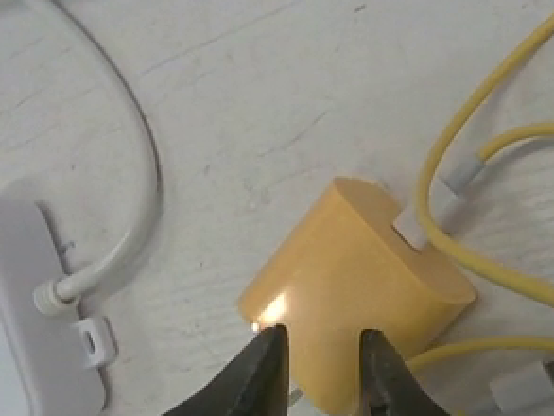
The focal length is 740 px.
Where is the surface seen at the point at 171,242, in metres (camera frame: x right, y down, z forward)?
(-0.032, 0.011, 0.234)

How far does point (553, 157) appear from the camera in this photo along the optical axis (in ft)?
0.556

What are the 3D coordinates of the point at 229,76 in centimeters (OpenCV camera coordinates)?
(-1.3, -3.8, 22.4)

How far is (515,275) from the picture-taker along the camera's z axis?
6.51 inches

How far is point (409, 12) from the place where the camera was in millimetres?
191

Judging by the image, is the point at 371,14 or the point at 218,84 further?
the point at 218,84

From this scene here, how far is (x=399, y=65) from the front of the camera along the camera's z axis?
19.3cm

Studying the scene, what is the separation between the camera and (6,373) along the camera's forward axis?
22.9cm

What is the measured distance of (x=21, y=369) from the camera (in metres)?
0.227

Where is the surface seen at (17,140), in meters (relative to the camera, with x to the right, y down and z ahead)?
(-0.091, -0.023, 0.276)

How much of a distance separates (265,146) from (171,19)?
2.12 inches

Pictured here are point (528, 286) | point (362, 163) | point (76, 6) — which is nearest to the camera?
point (528, 286)

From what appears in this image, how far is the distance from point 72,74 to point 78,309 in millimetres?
79

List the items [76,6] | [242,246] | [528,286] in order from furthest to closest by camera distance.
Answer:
[76,6]
[242,246]
[528,286]

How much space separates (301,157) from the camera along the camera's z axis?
209mm

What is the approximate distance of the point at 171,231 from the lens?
235 millimetres

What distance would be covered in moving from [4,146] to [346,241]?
6.35 inches

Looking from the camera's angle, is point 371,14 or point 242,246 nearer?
point 371,14

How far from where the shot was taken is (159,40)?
0.239 m

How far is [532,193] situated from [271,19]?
0.091 metres

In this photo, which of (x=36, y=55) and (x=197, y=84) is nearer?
(x=197, y=84)

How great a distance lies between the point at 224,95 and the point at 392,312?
0.092 m

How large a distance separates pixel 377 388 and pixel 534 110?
0.291 ft
